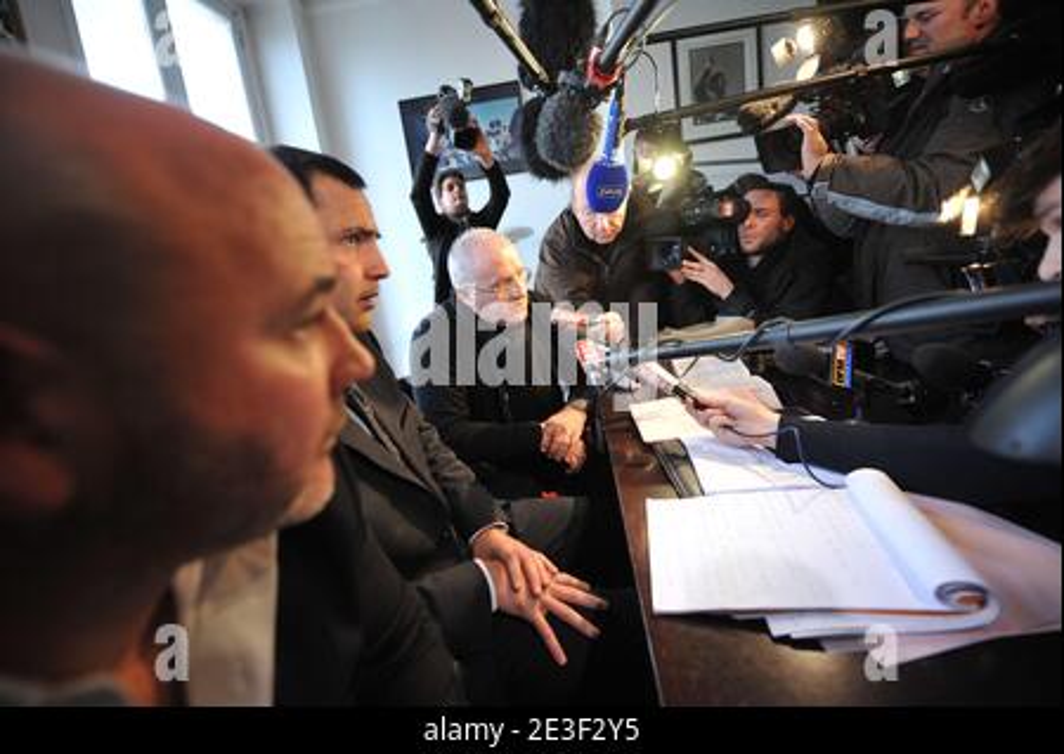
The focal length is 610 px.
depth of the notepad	60 centimetres
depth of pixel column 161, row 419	38 centimetres
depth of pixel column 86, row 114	38 centimetres
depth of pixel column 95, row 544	39 centimetres
